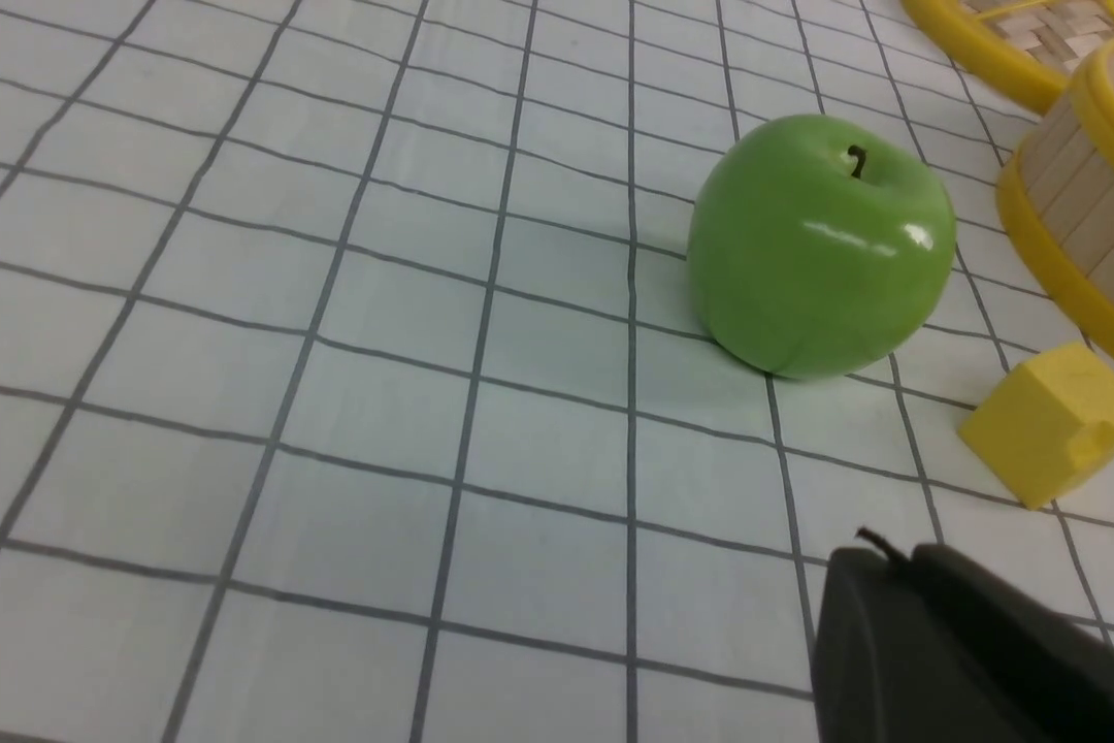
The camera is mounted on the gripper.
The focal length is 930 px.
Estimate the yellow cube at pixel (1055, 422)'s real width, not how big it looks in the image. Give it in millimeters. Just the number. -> 48
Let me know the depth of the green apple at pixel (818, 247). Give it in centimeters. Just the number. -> 26.3
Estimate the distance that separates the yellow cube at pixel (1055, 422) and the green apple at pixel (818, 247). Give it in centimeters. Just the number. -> 9.6
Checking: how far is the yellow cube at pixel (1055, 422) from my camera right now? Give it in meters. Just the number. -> 0.286
